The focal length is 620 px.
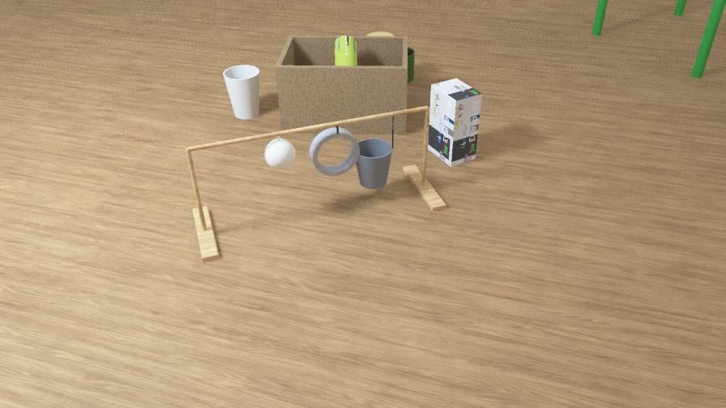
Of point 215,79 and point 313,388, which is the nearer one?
point 313,388

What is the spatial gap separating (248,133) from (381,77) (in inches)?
13.99

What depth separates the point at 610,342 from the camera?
37.28 inches

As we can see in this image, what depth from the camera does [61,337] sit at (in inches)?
38.28

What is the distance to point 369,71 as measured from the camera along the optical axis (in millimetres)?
1395

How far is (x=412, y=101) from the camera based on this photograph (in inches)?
64.15

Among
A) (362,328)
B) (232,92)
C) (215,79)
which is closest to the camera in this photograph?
(362,328)

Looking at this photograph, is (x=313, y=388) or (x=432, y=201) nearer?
(x=313, y=388)

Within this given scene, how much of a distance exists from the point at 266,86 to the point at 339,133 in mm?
643

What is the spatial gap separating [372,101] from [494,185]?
35.2 cm

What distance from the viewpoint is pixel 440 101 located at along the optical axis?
1322 mm

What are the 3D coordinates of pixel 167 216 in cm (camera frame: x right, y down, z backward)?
(-38.9, 2.5, -123.0)

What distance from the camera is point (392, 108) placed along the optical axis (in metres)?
1.45

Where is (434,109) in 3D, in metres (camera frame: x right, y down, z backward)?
(0.157, -0.206, -1.351)

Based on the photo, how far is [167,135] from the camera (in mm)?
1501

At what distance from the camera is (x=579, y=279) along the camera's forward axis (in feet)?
3.48

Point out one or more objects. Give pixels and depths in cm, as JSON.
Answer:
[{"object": "box", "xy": [454, 121], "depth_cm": 129.8}, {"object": "cup", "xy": [376, 166], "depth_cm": 119.4}, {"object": "ball", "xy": [279, 154], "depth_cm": 110.7}]

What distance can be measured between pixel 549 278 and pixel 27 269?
0.92 meters
